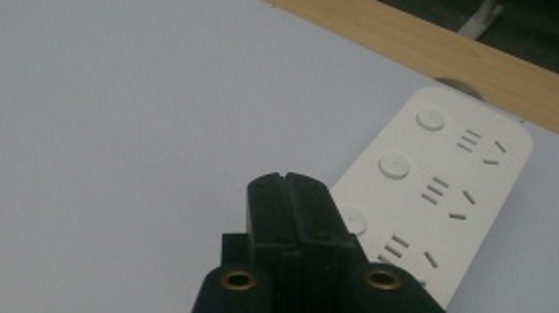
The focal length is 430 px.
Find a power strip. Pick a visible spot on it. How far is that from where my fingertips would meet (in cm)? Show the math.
Where the fingertips would meet: pixel (269, 207), depth ≈ 11.2 cm
Power strip: pixel (421, 191), depth ≈ 20.3 cm
Forward = object depth - fingertip depth = 20.3 - 11.2 = 9.1 cm
Right of the fingertips ≈ 7.9 cm
Down from the fingertips ≈ -0.2 cm
Distance = √(forward² + right² + down²) = √(9.1² + 7.9² + (-0.2)²) = 12.1 cm
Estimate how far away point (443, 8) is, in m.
1.545
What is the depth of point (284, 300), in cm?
7.6
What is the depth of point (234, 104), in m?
0.282
